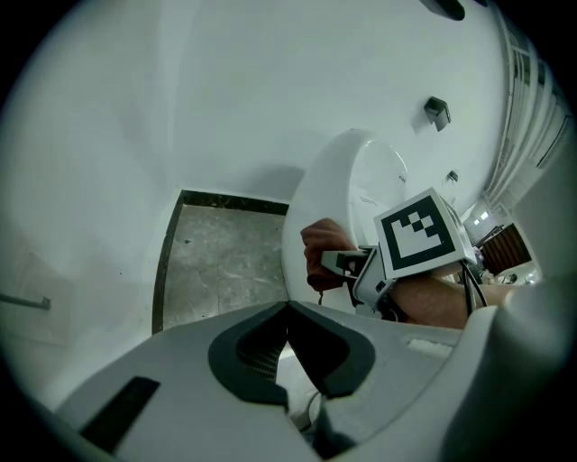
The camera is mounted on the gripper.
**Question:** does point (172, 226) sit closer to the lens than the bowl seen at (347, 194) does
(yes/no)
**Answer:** no

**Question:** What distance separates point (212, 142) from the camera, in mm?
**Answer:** approximately 435 mm

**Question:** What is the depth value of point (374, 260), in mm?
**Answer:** approximately 114 mm

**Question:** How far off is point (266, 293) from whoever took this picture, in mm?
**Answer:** approximately 526 mm

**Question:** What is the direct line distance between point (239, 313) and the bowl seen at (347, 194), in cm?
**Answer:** approximately 28.5 cm

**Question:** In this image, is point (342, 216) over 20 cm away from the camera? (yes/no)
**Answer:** yes

